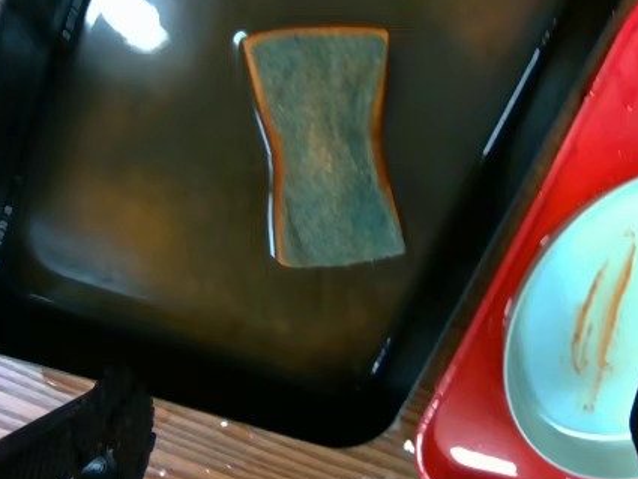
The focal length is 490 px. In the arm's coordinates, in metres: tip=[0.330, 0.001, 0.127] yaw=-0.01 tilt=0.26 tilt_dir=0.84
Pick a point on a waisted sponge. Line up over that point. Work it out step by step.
Waisted sponge: at (323, 144)
Going straight down, the gripper lands at: (343, 242)
Gap right in the image ≈ -0.007 m
Gap up in the image ≈ 0.040 m
Image right, in the arm's axes = (cos(yaw), sin(yaw)) = (cos(-0.01), sin(-0.01)) = (1.000, -0.010)
Image up, in the arm's axes = (-sin(yaw), cos(yaw)) = (0.010, 1.000)
Move = gap right * image right + gap up * image up = -0.007 * (1.000, -0.010) + 0.040 * (0.010, 1.000) = (-0.007, 0.040) m
Goal = tip + move = (0.330, 0.001) + (-0.007, 0.040) = (0.323, 0.041) m
Distance to move = sqrt((-0.007)^2 + 0.040^2) = 0.041 m
Already lined up (within 0.02 m)? 0.041 >= 0.02, so no
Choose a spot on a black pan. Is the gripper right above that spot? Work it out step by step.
Black pan: at (137, 275)
Going straight down, the gripper lands at: (343, 242)
Gap right in the image ≈ -0.092 m
Gap up in the image ≈ -0.020 m
Image right, in the arm's axes = (cos(yaw), sin(yaw)) = (cos(-0.01), sin(-0.01)) = (1.000, -0.010)
Image up, in the arm's axes = (-sin(yaw), cos(yaw)) = (0.010, 1.000)
Move = gap right * image right + gap up * image up = -0.092 * (1.000, -0.010) + (-0.020) * (0.010, 1.000) = (-0.092, -0.019) m
Goal = tip + move = (0.330, 0.001) + (-0.092, -0.019) = (0.238, -0.018) m
Distance to move = sqrt((-0.092)^2 + (-0.019)^2) = 0.094 m
Lined up (within 0.02 m)? 0.094 >= 0.02, so no
